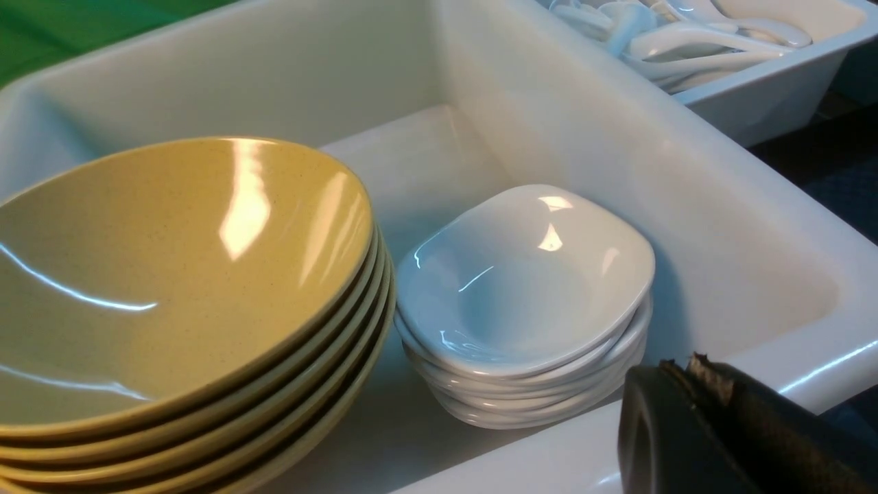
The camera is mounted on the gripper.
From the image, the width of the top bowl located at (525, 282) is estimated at 12.4 centimetres.
